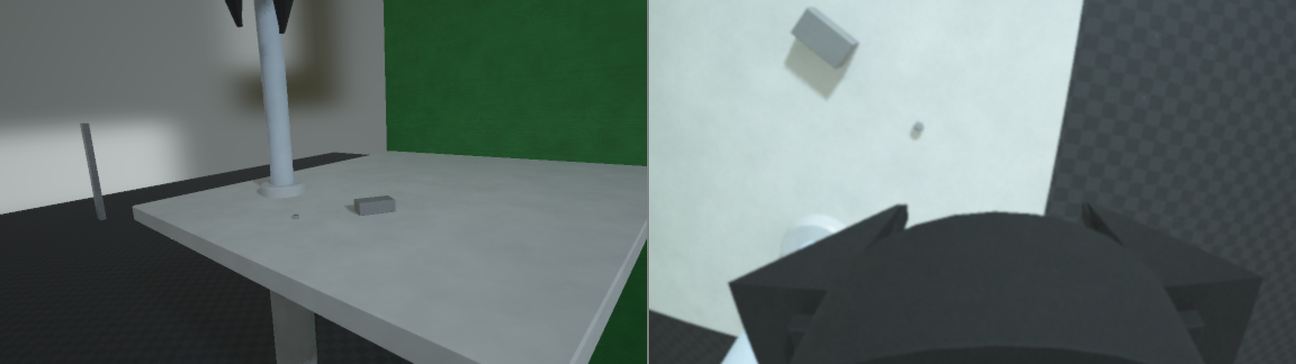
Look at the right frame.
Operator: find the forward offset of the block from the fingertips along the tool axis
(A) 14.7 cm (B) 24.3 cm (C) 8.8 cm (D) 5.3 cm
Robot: B
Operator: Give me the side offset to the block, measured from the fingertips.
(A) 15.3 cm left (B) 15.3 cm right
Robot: A
